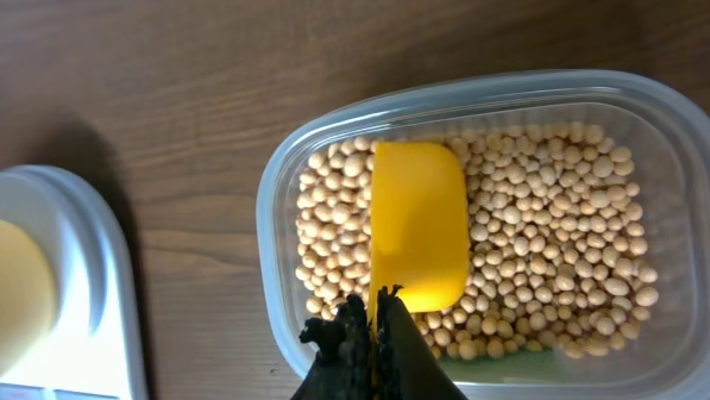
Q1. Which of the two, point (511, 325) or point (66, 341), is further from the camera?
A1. As for point (511, 325) and point (66, 341), the farther away is point (66, 341).

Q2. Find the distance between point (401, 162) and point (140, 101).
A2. Measured point to point, point (401, 162) and point (140, 101) are 0.220 m apart.

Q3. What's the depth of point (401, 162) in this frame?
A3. From the look of it, point (401, 162) is 0.129 m from the camera.

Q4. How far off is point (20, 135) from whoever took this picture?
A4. In camera coordinates, point (20, 135) has a depth of 0.306 m.

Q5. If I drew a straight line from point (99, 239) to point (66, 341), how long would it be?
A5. Taking depth into account, point (99, 239) and point (66, 341) are 0.071 m apart.

